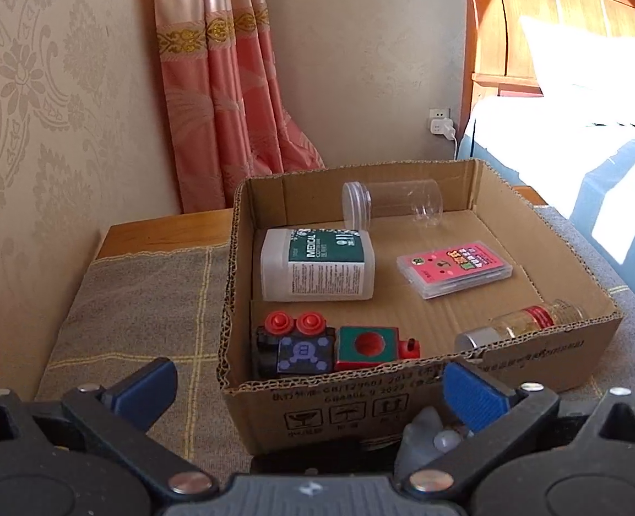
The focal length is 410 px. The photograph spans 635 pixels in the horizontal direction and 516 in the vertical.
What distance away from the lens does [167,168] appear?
829 millimetres

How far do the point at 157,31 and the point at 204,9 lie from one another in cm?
10.4

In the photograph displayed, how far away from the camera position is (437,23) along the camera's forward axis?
4.079 feet

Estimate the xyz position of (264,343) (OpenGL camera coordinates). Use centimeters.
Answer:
(-3.4, -5.5, -26.1)

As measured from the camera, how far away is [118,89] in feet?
1.789

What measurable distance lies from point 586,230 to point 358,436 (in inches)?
32.16

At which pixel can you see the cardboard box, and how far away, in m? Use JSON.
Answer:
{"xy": [425, 390], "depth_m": 0.211}

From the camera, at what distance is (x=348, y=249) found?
303mm

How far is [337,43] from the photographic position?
1.261 m

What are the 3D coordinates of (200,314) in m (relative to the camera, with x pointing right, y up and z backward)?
(-0.100, -0.048, -0.337)

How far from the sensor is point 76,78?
15.76 inches

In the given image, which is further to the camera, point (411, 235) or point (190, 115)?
point (190, 115)

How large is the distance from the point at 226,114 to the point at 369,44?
0.735 meters

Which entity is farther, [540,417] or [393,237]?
[393,237]

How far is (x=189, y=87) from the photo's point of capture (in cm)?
75.4

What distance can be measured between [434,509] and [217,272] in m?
0.351

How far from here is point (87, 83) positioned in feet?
1.425

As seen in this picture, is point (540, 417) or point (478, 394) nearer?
point (540, 417)
